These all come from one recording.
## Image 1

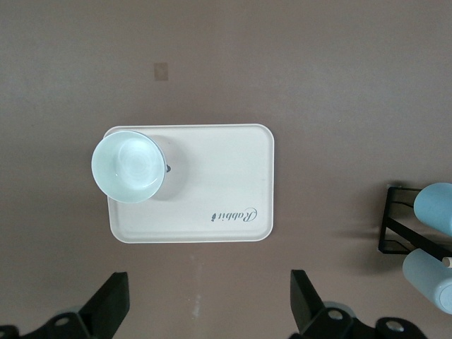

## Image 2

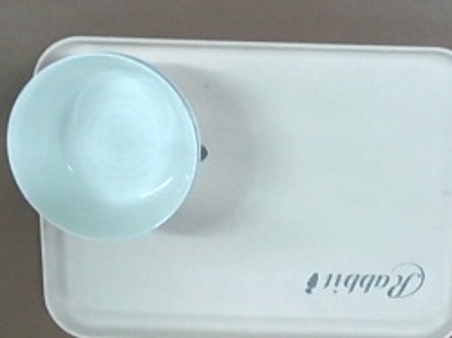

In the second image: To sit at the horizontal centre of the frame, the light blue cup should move right.
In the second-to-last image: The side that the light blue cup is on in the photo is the left.
